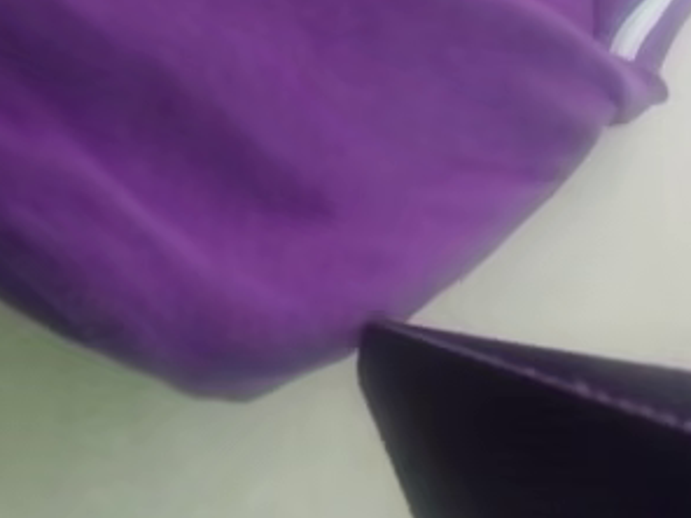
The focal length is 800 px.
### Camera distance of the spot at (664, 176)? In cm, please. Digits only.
24

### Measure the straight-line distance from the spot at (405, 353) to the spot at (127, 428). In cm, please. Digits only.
7

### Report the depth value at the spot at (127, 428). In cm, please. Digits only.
15

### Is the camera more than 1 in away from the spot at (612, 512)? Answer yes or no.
yes

